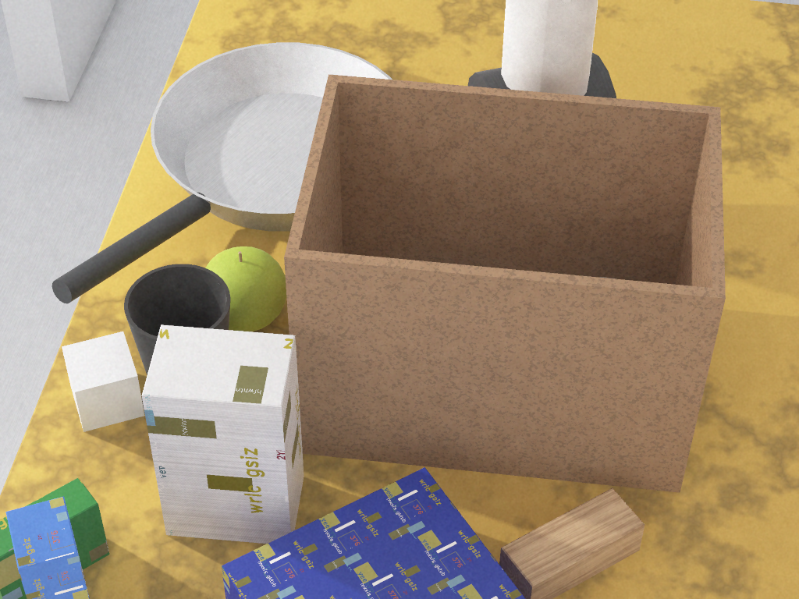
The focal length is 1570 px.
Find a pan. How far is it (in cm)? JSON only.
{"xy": [231, 146], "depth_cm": 147.7}
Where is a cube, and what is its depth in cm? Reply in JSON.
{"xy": [103, 381], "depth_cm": 121.9}
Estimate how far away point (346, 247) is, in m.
1.33
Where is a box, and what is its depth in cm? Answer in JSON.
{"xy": [225, 433], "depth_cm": 108.1}
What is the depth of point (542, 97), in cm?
119.3
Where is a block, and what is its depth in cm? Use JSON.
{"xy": [573, 547], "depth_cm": 113.4}
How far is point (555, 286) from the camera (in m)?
1.06
